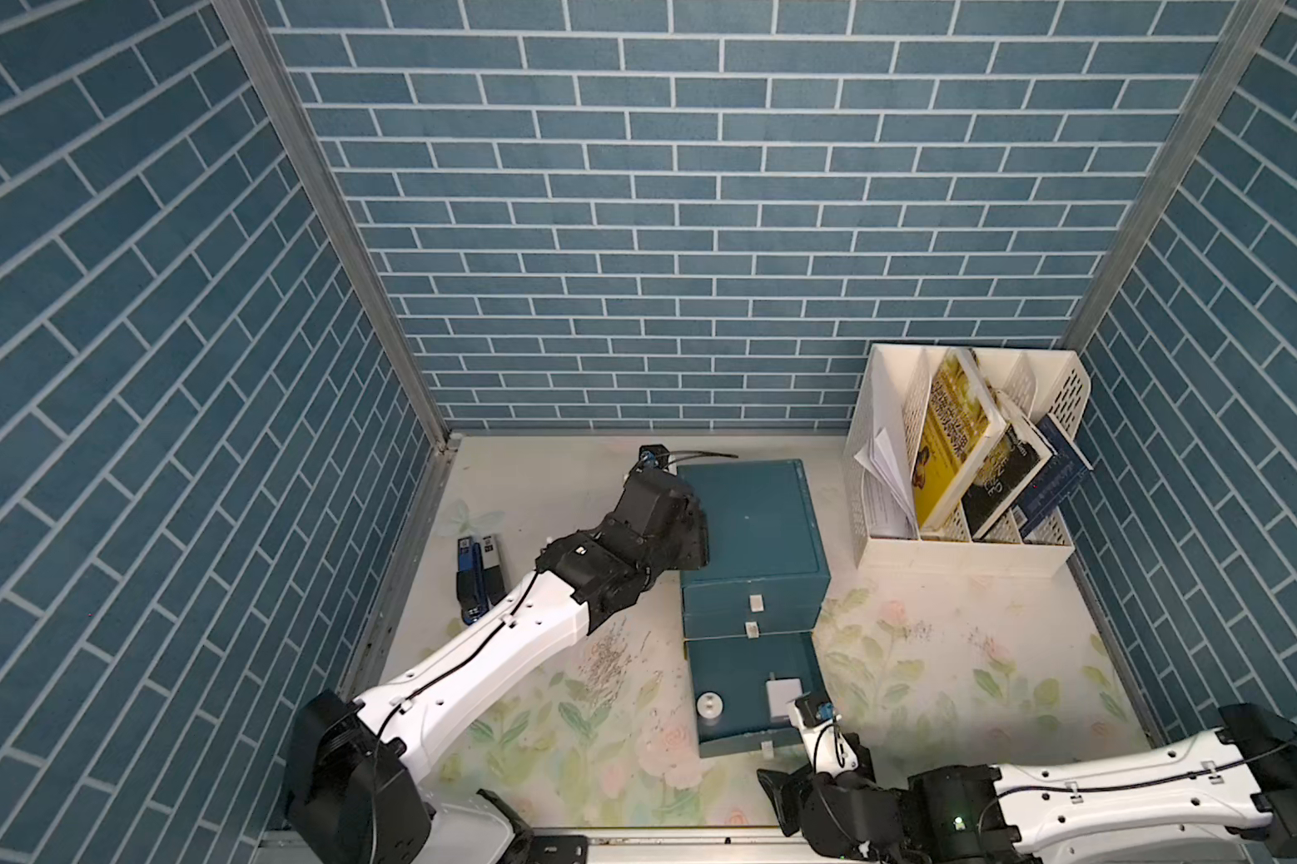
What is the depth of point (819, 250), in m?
0.968
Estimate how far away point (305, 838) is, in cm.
43.8
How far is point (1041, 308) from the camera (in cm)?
105.9
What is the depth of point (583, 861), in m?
0.754
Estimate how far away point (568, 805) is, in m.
0.802
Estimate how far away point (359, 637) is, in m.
0.997
